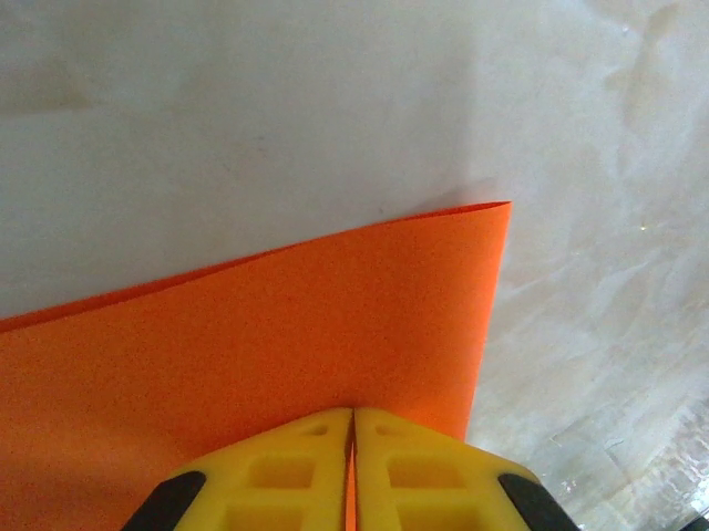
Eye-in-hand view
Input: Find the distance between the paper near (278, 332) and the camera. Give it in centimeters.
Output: 7
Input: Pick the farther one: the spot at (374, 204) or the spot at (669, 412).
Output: spot at (669, 412)
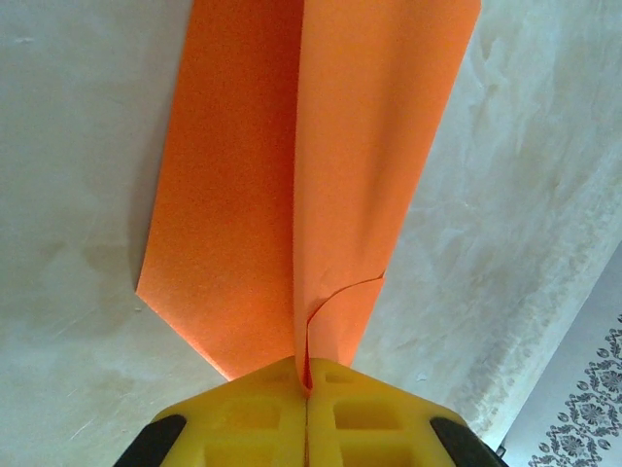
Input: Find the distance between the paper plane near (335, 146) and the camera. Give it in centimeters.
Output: 11
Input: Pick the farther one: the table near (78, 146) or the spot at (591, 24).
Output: spot at (591, 24)
